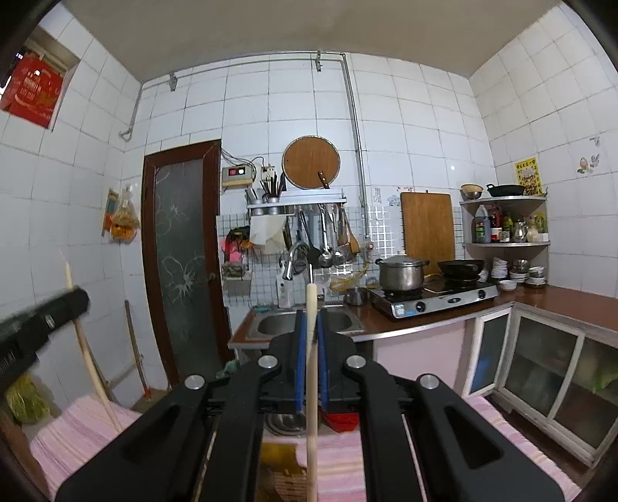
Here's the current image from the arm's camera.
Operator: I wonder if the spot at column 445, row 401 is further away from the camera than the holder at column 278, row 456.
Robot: No
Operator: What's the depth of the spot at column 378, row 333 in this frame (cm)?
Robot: Approx. 92.4 centimetres
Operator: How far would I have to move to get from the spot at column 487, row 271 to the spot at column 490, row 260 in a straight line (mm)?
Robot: Approx. 96 millimetres
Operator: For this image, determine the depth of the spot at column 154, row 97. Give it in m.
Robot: Approx. 1.335 metres
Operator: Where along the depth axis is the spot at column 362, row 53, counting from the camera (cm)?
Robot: Approx. 140.7 centimetres
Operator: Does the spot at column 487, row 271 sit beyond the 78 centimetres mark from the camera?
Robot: Yes
